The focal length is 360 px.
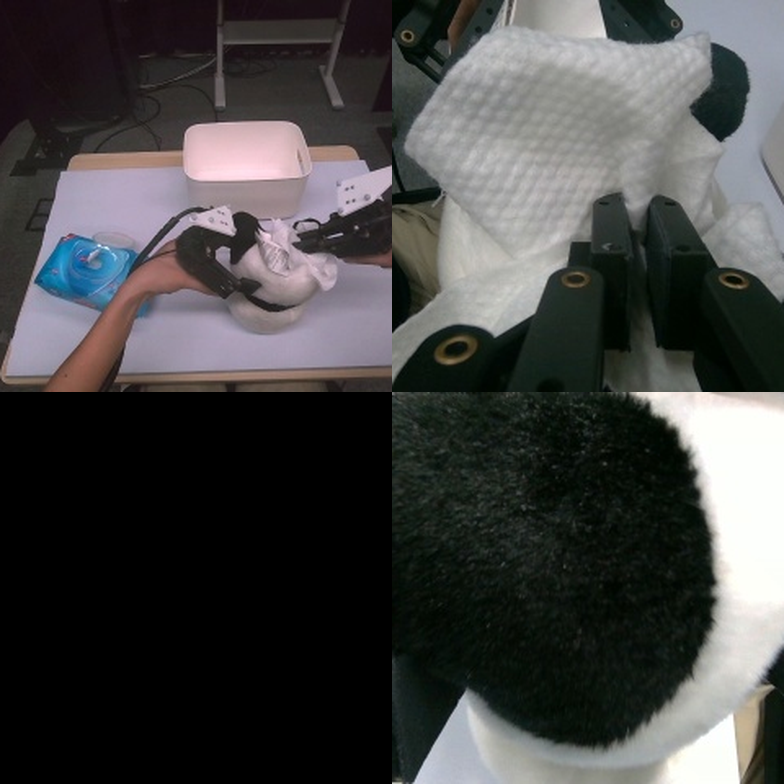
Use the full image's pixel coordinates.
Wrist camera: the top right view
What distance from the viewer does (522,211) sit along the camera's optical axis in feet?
0.382

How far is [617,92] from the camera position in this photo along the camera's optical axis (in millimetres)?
100

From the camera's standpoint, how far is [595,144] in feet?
0.379

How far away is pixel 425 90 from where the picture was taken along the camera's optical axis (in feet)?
4.679

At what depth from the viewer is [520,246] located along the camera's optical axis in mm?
120

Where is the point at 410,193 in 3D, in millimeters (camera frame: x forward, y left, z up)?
(571, 282, 4)

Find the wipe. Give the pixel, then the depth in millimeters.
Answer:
(562,130), 108 millimeters

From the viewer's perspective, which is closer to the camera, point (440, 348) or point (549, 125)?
point (440, 348)

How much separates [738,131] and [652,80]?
331 millimetres

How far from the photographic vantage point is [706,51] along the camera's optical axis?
0.388ft

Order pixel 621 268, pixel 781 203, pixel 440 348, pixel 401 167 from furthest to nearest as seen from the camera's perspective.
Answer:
pixel 401 167 > pixel 781 203 > pixel 621 268 > pixel 440 348

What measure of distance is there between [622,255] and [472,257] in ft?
0.259

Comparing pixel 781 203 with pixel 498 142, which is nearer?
pixel 498 142

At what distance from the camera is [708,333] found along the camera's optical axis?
0.236ft

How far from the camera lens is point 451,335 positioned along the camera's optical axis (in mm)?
60

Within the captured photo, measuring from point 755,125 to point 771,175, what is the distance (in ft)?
0.232

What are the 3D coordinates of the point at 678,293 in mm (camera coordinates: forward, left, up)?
(77, -20, -21)

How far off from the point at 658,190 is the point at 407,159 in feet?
4.257
